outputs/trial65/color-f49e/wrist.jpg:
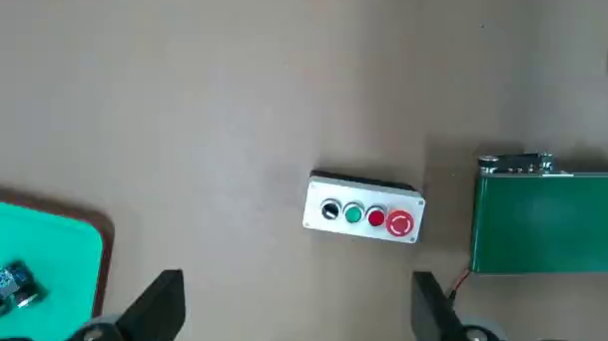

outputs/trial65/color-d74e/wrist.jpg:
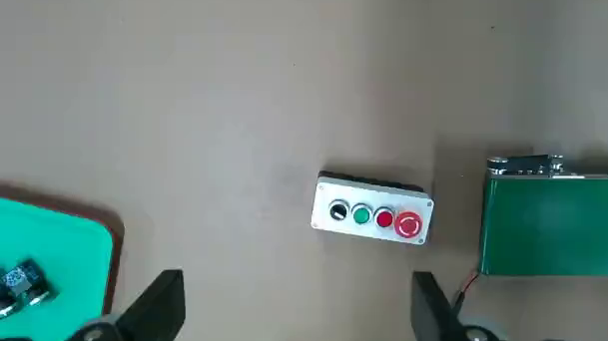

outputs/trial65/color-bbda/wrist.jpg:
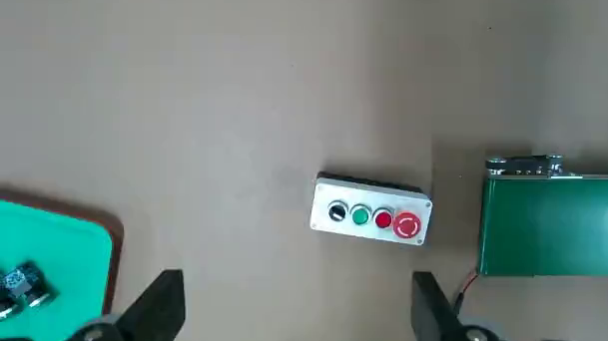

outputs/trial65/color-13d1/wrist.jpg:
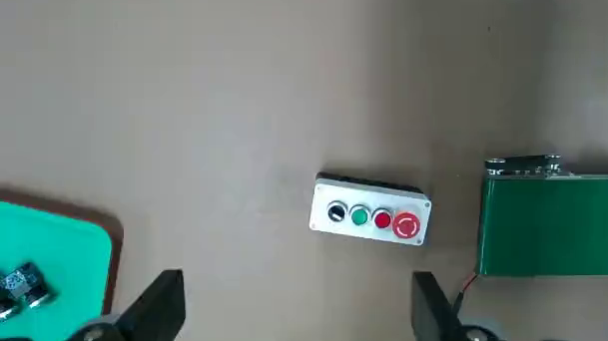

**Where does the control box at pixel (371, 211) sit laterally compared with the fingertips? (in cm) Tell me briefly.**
Looks like 7.4 centimeters to the right.

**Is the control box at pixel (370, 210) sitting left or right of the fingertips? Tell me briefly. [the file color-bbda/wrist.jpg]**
Right.

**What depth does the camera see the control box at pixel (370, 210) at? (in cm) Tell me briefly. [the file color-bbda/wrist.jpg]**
Looks like 55.5 centimeters.

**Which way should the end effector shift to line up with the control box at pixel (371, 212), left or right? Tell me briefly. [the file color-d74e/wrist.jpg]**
I'd say right.

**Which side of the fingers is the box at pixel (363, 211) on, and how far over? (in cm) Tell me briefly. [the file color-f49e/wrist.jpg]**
6.2 centimeters to the right, more or less.

